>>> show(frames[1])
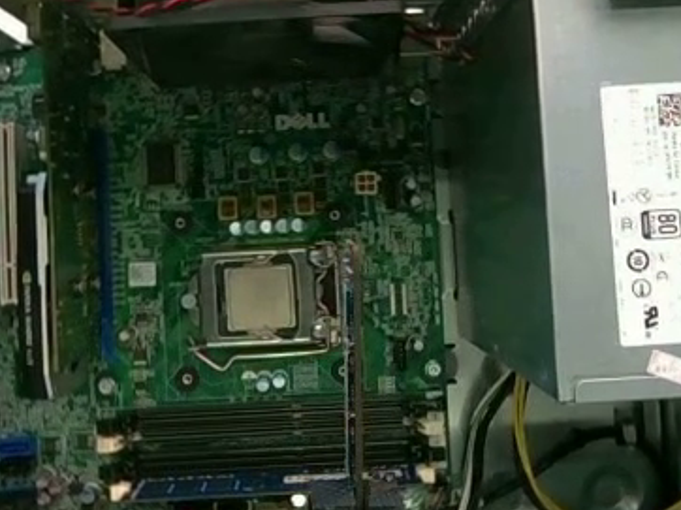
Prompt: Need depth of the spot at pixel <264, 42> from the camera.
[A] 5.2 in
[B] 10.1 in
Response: [B]

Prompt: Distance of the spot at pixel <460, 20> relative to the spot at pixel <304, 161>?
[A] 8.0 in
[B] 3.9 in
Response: [B]

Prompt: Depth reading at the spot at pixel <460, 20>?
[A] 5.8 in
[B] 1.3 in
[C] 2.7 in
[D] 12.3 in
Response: [D]

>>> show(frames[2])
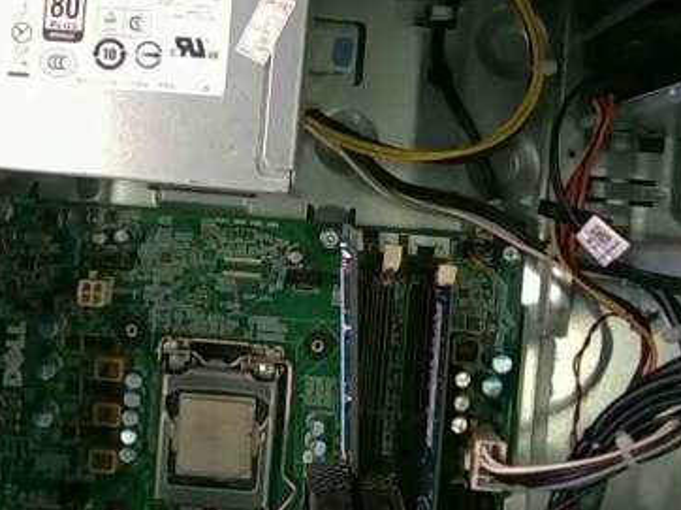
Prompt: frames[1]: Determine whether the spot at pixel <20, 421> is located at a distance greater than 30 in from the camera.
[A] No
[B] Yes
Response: [A]

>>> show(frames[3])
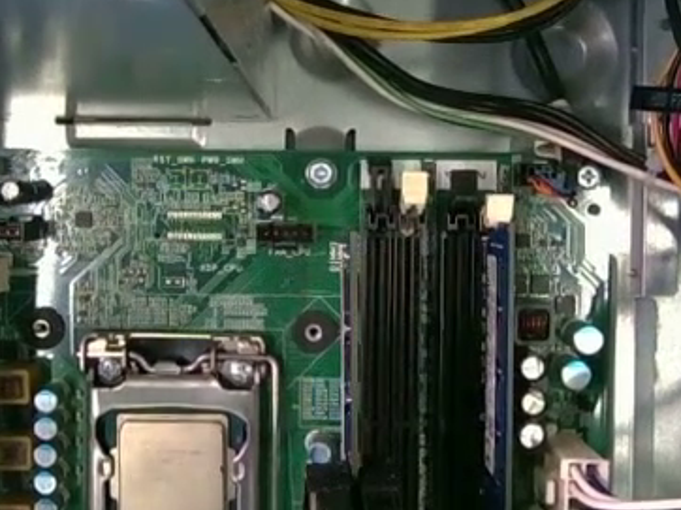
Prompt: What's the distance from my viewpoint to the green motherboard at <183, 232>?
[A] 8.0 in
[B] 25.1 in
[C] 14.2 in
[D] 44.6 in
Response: [A]

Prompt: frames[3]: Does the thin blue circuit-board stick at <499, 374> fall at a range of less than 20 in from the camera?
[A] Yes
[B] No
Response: [A]

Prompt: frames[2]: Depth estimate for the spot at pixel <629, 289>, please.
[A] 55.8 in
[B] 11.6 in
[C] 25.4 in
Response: [B]

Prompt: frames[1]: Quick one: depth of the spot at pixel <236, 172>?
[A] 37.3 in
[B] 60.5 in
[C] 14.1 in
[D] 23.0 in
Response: [C]

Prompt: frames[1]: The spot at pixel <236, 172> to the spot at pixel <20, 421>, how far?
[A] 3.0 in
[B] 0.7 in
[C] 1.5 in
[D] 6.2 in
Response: [D]

